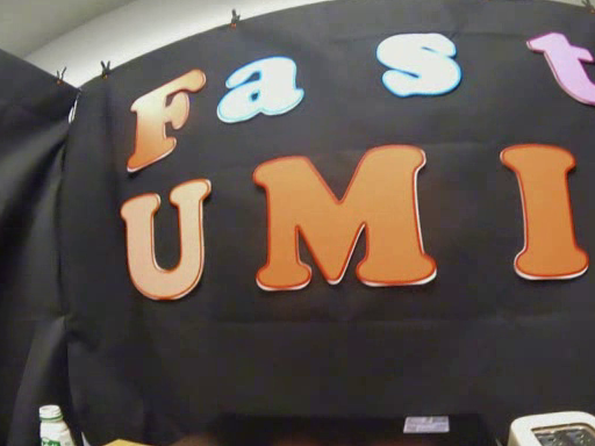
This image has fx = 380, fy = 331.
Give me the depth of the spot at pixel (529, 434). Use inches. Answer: ~11.5 in
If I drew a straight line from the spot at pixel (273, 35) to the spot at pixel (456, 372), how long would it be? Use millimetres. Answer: ~1072 mm
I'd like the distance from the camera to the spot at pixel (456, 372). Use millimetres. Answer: ~567 mm
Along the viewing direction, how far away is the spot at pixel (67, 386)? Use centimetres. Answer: ~84.7 cm
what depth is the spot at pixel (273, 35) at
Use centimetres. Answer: ~98.2 cm
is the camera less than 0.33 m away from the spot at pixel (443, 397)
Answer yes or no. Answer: no
